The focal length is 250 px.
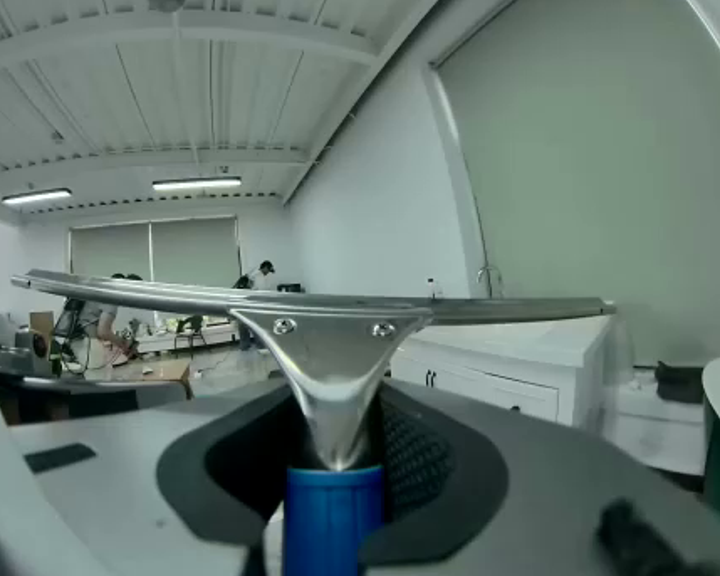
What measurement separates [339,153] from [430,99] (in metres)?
1.491

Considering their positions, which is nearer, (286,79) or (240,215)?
(286,79)

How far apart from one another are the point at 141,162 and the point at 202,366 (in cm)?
303.7

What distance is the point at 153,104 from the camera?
157.2 cm

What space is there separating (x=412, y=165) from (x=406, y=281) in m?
0.906

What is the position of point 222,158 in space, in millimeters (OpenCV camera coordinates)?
(-1748, -1622, 2684)

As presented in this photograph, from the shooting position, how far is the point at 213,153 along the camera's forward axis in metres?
2.625

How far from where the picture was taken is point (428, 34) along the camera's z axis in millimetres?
1253

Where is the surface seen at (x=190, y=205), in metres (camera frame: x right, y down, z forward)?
(-3.274, -1.530, 4.100)

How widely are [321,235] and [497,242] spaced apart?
256.1 centimetres

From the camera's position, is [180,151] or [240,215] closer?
[180,151]

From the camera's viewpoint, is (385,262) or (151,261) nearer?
(385,262)

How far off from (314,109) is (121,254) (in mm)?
4473

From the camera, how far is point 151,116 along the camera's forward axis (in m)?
1.714

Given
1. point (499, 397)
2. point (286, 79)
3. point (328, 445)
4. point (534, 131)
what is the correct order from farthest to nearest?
point (286, 79)
point (534, 131)
point (499, 397)
point (328, 445)

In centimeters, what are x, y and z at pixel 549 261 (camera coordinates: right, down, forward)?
(103.7, -11.9, 122.5)

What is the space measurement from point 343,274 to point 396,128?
1.797 m

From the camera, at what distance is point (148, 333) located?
12.835 feet

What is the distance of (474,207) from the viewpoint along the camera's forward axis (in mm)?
1563

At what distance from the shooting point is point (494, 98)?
122.3 cm

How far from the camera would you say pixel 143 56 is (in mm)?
1023

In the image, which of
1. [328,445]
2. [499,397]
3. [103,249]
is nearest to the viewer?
[328,445]

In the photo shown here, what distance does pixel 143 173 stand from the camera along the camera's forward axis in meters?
2.728
